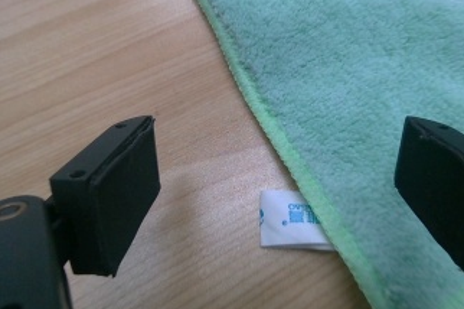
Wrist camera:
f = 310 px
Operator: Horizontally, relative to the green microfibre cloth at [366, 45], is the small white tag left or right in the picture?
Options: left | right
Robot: left
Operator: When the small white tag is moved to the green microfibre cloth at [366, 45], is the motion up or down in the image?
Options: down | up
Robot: up
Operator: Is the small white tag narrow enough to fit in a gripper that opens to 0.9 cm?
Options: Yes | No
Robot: No
